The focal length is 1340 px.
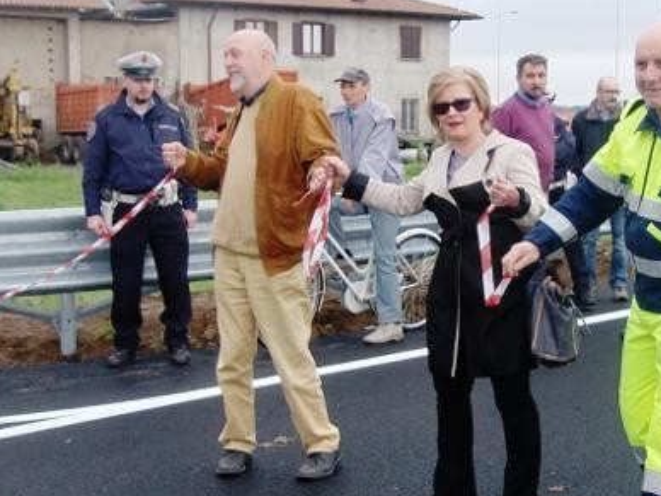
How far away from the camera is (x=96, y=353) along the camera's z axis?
28.2 ft

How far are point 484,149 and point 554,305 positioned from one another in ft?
2.25

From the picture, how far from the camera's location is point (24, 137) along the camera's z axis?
4155 cm

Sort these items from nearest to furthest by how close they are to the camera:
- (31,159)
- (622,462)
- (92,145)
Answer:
(622,462), (92,145), (31,159)

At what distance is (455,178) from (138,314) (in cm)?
357

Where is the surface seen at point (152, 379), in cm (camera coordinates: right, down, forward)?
(-99, 74, 778)

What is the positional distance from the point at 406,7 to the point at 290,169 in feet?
156

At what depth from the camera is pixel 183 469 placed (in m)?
5.93

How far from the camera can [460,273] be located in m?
5.02

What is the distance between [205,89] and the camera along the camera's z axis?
39812mm

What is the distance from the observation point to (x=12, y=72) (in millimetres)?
42616

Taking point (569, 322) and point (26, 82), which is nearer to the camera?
point (569, 322)

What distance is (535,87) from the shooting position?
929 cm

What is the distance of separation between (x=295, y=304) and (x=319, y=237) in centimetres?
31

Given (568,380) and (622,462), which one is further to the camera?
(568,380)

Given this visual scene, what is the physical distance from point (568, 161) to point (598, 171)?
5.69 m

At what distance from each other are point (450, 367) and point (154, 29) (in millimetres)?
45694

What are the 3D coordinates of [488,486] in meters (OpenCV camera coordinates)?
(0.65, 0.99, 5.52)

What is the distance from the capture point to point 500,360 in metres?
4.93

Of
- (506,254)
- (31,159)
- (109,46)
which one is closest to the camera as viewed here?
(506,254)

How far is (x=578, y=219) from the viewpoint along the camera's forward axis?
4691mm

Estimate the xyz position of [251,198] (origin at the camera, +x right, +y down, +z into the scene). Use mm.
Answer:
(-337, -213, 5928)

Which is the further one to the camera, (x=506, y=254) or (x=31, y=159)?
(x=31, y=159)
